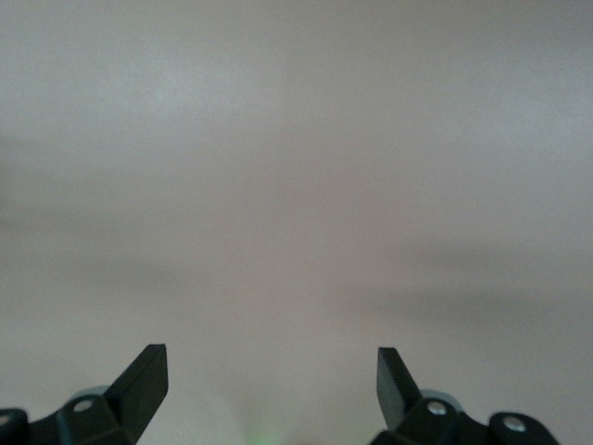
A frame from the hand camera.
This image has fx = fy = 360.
Along the camera's viewing axis, pixel (447, 259) is 0.55 m out.
Taking depth into account, pixel (469, 158) and pixel (216, 90) are 0.38 m apart.
The camera sees pixel (114, 289) at a depth of 0.60 m.
Pixel (469, 158) lies at roughly 0.52 m from the camera.
